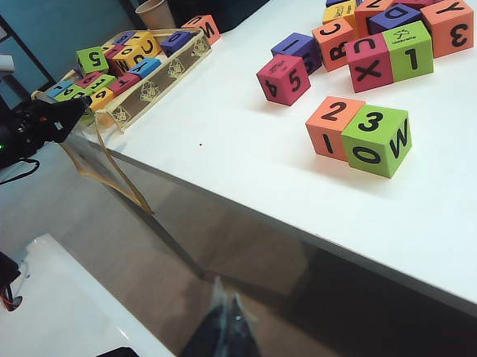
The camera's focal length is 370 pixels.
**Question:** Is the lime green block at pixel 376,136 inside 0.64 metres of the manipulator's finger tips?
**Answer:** yes

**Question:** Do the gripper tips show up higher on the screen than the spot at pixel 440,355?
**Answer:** yes

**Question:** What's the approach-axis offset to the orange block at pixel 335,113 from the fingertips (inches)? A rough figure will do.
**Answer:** approximately 12 inches

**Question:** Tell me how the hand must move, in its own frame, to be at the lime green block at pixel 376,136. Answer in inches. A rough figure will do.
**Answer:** right 5 inches / down 4 inches / forward 10 inches

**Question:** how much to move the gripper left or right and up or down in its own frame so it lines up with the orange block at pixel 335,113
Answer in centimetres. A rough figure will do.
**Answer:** right 8 centimetres / down 9 centimetres

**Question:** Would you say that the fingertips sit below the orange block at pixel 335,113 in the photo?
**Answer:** yes

